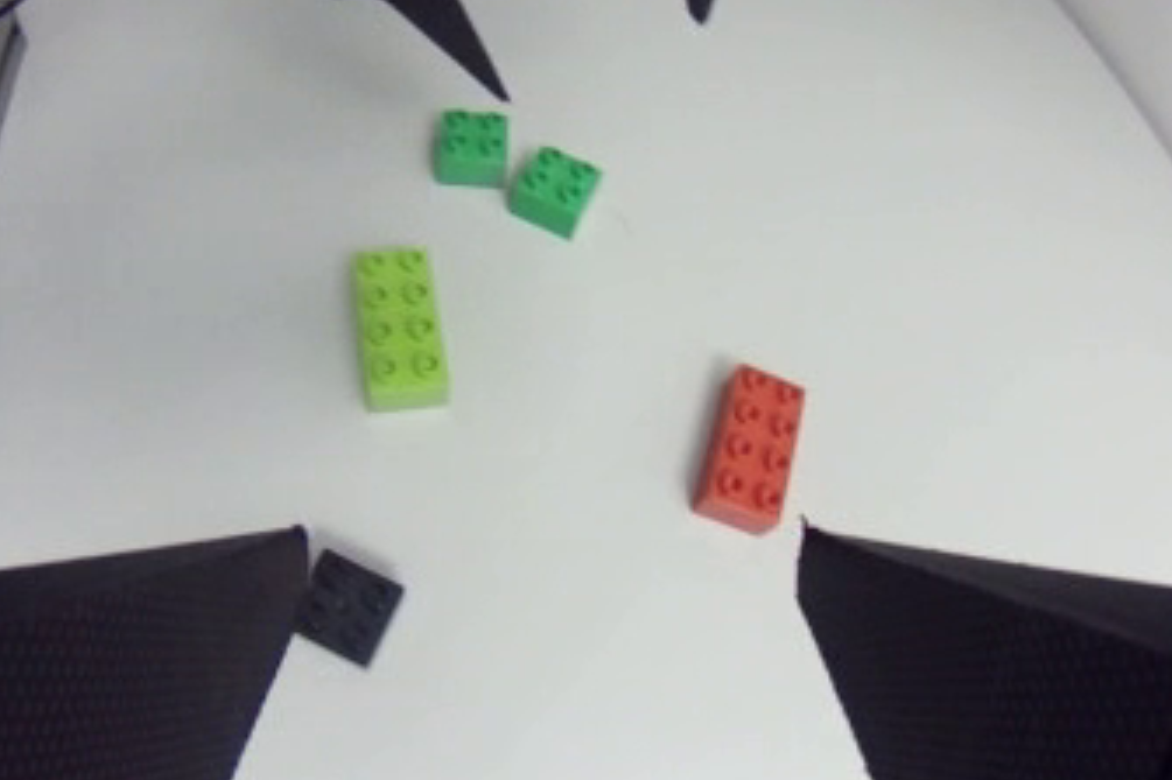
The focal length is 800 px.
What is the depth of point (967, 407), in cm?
36.3
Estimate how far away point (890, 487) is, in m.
0.33
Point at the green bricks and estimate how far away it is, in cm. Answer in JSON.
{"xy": [474, 145], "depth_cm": 35.7}
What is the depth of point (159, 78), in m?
0.37
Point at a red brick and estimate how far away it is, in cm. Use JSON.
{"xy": [753, 442], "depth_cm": 30.8}
